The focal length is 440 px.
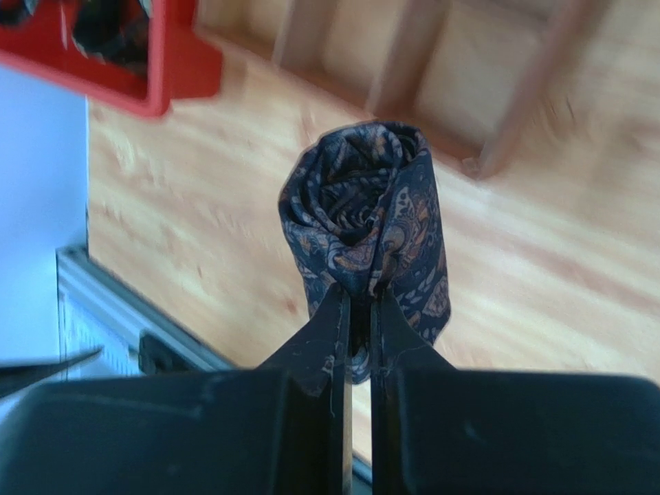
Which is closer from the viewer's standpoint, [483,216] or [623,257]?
[623,257]

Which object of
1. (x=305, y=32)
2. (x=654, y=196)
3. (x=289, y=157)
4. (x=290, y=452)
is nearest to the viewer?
(x=290, y=452)

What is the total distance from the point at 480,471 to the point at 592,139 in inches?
11.25

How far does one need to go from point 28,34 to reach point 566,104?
0.520 metres

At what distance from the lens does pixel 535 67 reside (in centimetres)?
23.5

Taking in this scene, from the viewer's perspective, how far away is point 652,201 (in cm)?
24.7

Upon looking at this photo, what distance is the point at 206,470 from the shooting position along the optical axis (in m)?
0.031

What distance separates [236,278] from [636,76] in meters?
0.390

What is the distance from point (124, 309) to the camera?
0.628 meters

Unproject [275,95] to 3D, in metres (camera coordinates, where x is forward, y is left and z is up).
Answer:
(0.390, 0.047, 0.133)

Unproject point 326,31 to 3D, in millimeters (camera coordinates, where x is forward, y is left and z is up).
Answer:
(341, 2, 167)

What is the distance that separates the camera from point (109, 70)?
442 mm

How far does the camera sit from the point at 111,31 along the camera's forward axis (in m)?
0.407

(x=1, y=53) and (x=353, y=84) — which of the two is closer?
(x=353, y=84)

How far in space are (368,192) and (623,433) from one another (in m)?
0.110

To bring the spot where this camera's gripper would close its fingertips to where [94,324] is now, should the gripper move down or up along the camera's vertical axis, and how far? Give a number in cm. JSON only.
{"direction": "down", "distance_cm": 10.0}

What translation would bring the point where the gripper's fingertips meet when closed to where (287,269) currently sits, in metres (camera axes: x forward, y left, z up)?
(0.287, 0.052, -0.005)

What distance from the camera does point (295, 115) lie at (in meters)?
0.383

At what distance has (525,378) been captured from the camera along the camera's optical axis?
33 mm

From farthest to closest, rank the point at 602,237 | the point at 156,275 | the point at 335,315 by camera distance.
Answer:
the point at 156,275 → the point at 602,237 → the point at 335,315

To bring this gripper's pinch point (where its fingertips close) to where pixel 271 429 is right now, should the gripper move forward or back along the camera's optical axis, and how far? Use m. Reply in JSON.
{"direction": "back", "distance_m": 0.115}

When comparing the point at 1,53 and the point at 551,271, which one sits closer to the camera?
the point at 551,271

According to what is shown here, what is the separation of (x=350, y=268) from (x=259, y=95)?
318 millimetres

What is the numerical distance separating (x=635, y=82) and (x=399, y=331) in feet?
0.784

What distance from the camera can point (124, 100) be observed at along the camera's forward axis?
38.5cm

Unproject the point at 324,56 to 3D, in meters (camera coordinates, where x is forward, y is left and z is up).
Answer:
(0.348, 0.003, 0.150)

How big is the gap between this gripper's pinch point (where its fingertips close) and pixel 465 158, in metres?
0.158
